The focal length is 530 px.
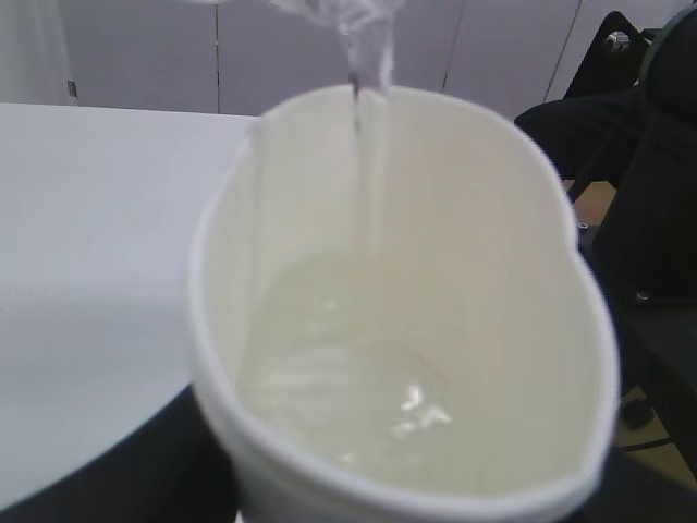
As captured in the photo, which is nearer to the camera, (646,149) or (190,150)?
(646,149)

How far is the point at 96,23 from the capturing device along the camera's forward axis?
1.36 metres

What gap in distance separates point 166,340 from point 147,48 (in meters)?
1.34

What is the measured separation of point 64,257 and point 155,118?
20.9 centimetres

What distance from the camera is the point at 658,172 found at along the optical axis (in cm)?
30.3

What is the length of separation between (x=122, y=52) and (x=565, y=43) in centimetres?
130.0

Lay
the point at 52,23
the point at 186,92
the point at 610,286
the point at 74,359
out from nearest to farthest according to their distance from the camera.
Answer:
the point at 74,359
the point at 610,286
the point at 52,23
the point at 186,92

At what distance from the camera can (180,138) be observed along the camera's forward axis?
1.589ft

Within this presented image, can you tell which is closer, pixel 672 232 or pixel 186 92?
pixel 672 232

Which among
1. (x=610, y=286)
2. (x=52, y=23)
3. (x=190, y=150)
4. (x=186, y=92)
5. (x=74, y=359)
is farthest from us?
(x=186, y=92)

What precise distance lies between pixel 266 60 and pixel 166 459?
158.0 cm

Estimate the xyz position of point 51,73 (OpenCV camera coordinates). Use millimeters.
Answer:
(-712, -409, 1296)

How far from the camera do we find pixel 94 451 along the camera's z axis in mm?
246

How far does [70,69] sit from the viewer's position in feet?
4.62

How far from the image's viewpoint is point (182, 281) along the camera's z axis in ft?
1.11

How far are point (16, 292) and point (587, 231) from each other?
0.37m

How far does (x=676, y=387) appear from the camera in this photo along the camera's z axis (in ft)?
0.93

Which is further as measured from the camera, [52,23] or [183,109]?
[183,109]

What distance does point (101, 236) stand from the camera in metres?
0.36

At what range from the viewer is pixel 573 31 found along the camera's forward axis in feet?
5.43

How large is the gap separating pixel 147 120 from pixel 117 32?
41.70 inches

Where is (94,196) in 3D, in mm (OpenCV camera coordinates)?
(-188, -35, 399)

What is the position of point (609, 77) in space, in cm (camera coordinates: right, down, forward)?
(61.7, -39.4, 128.1)
